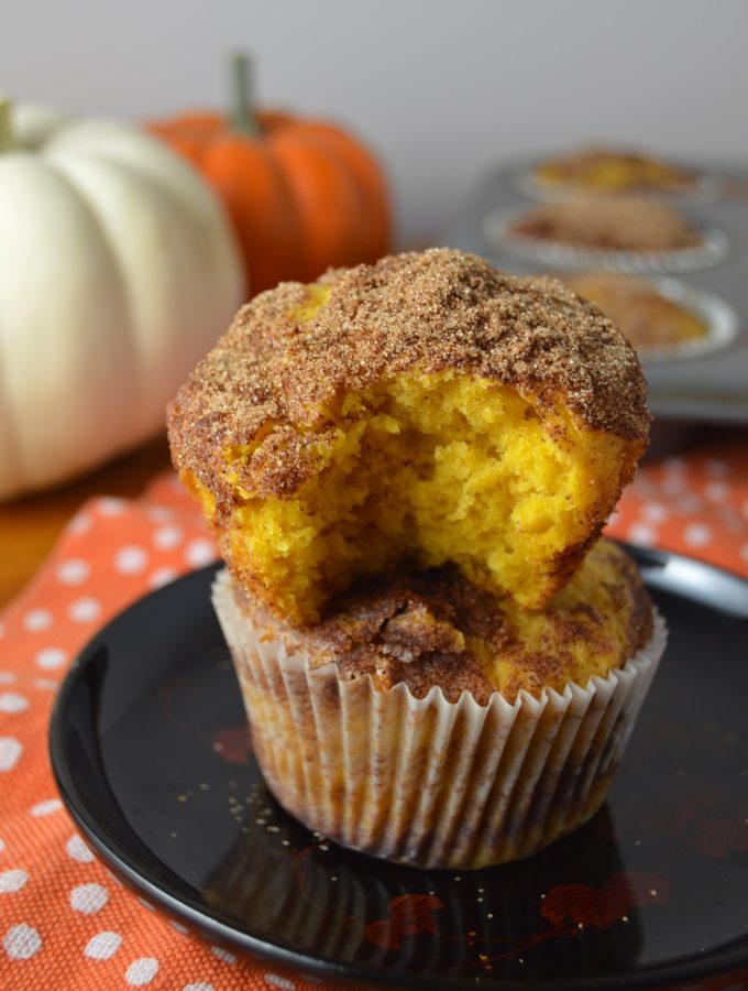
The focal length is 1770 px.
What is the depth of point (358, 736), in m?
0.273
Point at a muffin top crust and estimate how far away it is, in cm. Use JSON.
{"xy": [386, 345], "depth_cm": 25.6}
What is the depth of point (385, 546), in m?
0.281
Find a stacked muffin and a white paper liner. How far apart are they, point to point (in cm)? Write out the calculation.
Stacked muffin: at (428, 550), depth ≈ 28.0 cm
White paper liner: at (431, 753), depth ≈ 27.2 cm
Difference across the image ≈ 3.1 cm
Depth difference = 28.0 − 27.2 = 0.8 cm
Straight-line distance = √(difference across the image² + depth difference²) = √(3.1² + 0.8²) = 3.2 cm
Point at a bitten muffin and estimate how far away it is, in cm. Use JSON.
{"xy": [409, 431], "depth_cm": 26.9}
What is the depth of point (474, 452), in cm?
26.6
